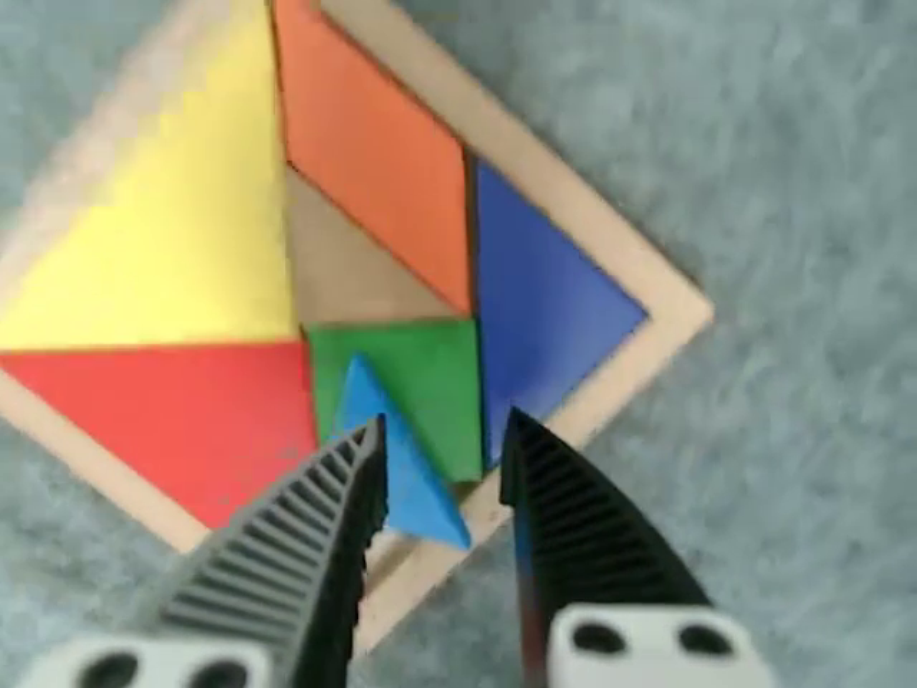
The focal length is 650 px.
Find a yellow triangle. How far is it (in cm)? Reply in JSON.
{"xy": [174, 244], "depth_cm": 13.9}
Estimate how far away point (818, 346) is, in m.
0.140
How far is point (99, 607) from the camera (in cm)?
16.3
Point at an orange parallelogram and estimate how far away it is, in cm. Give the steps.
Pixel: (373, 144)
Edges: (331, 201), (419, 103)
Size in pixels = √((419 − 331)² + (201 − 103)²) = 132 px
Actual size ≈ 2.7 cm
Depth = focal length × actual size ÷ size in pixels = 650 × 2.7 ÷ 132 = 13.3 cm
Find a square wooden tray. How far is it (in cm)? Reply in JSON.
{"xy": [672, 320], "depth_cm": 13.6}
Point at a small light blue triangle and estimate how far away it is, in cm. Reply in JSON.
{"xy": [400, 480], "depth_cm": 14.7}
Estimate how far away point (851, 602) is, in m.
0.152
